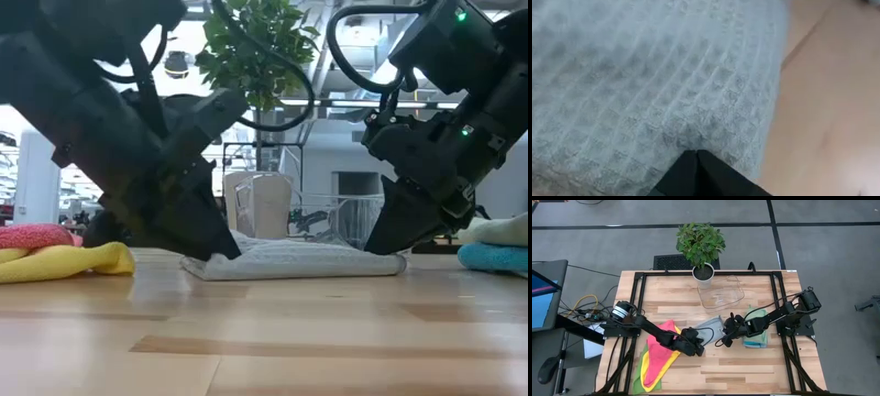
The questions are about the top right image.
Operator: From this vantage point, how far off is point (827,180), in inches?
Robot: 6.0 in
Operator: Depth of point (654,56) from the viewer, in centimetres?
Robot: 12.2 cm
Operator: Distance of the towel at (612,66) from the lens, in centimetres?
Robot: 11.1 cm
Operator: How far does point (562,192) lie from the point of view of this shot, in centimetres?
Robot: 8.7 cm
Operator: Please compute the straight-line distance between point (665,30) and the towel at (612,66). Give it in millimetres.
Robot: 33 mm
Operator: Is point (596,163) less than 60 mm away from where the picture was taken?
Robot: no
